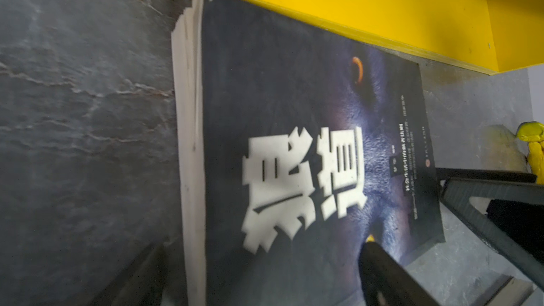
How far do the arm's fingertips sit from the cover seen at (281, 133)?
2.0 inches
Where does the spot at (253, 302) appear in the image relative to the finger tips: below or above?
below
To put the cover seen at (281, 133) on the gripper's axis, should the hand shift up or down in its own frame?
up
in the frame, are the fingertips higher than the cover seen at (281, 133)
no
